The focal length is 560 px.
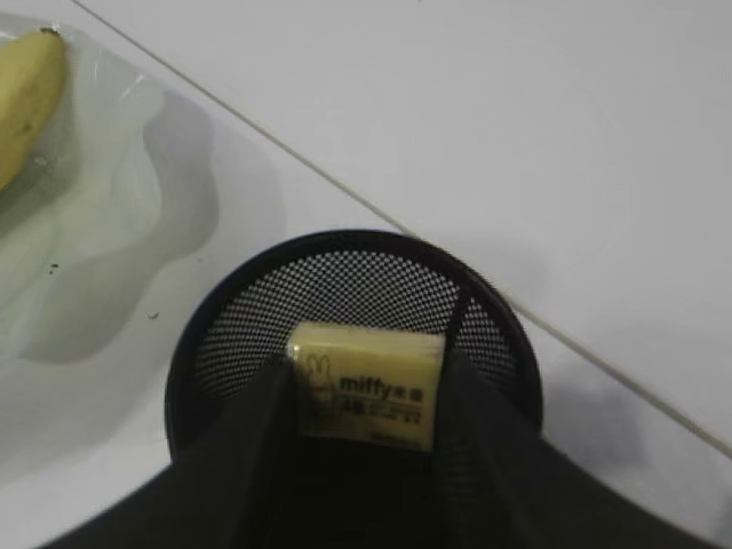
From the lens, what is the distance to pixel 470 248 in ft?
0.896

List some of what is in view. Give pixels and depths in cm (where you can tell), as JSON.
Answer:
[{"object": "yellow eraser", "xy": [368, 384], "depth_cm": 11.2}, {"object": "black mesh pen holder", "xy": [344, 243]}]

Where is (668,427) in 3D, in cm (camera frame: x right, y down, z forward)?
(11.8, 6.9, 22.3)

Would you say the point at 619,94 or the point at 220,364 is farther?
the point at 619,94

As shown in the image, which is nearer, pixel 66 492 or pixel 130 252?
pixel 66 492

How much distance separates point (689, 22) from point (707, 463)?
30.0 cm

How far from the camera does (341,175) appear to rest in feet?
0.983

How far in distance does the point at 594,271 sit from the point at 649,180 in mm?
71

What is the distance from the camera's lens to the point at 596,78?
34.6cm

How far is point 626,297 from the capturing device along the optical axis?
257 mm

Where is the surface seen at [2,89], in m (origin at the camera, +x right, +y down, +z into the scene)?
(-0.164, -0.073, 0.254)

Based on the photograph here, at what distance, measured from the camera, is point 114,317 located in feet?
0.813

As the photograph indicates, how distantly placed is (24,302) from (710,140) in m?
0.358

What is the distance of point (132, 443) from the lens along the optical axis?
0.217 metres

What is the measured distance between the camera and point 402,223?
282mm

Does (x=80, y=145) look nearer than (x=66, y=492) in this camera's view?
No

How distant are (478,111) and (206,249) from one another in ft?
0.571

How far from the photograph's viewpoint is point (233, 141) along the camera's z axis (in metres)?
0.315
